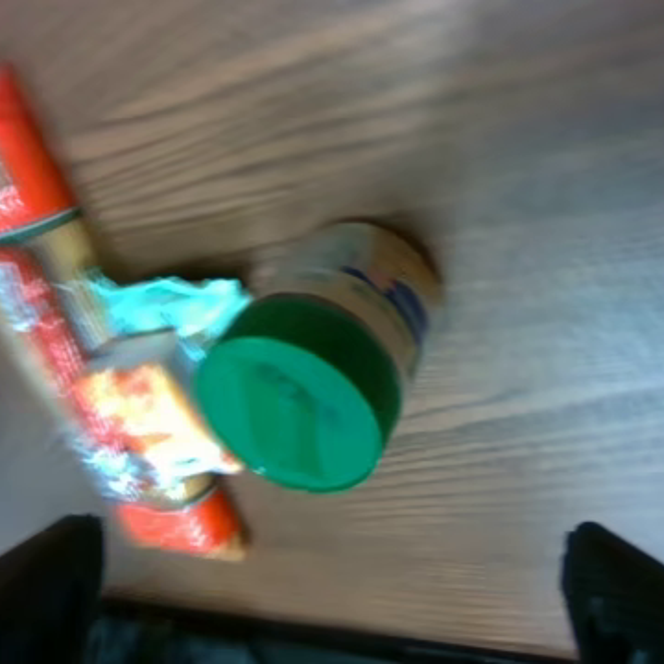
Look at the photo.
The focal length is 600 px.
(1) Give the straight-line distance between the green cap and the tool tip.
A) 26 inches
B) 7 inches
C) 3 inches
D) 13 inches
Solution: C
